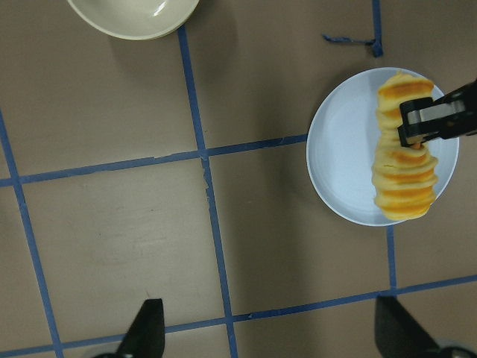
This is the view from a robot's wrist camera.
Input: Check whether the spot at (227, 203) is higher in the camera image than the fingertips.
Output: Yes.
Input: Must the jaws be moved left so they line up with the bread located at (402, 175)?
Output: No
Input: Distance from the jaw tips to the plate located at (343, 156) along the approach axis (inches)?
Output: The plate located at (343, 156): 12.1 inches.
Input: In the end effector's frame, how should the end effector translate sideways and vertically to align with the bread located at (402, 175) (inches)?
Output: Go 6.0 inches right and 1.6 inches up.
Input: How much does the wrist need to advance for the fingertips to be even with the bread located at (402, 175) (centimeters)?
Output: Looks like 20.3 centimeters.
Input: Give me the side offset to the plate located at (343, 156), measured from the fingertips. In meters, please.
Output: From here, 0.121 meters right.
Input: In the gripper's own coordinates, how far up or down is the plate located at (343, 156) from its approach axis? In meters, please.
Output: Go 0.054 meters up.
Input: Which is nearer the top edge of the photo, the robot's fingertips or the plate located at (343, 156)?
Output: The plate located at (343, 156) is closer to the top edge than the robot's fingertips.
